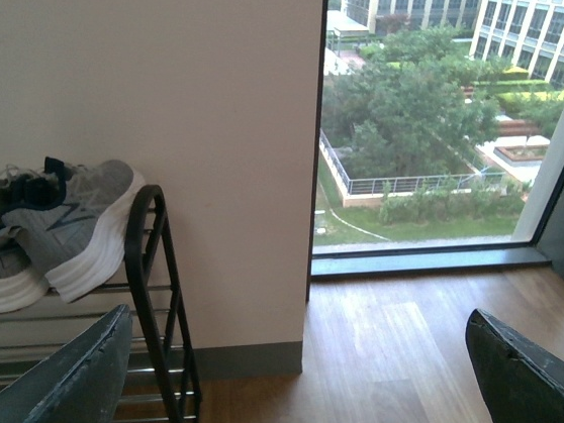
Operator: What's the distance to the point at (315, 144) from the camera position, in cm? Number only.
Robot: 61.2
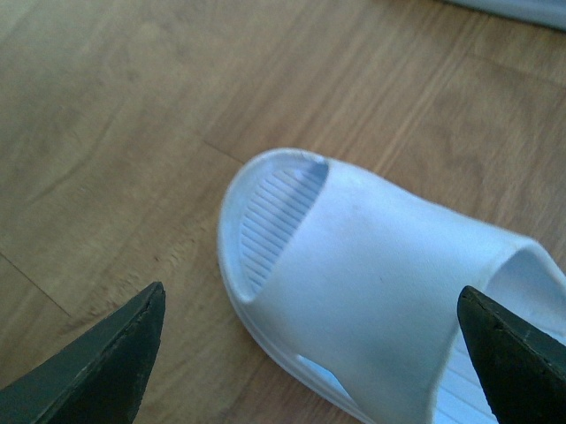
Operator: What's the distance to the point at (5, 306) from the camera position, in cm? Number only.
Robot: 23.7
